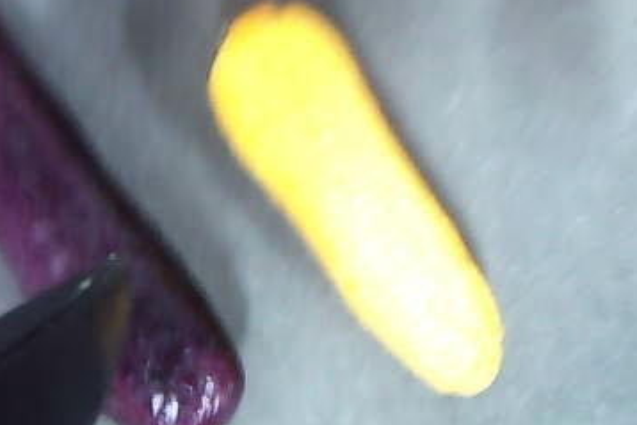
Q: Along the line the hand is pointing, how far ahead of the fingertips does the corn @ (x=353, y=194) lie? No need to be exact.
A: 0.10 m.
Q: To grab the corn @ (x=353, y=194), do I steer left or right?
A: Left.
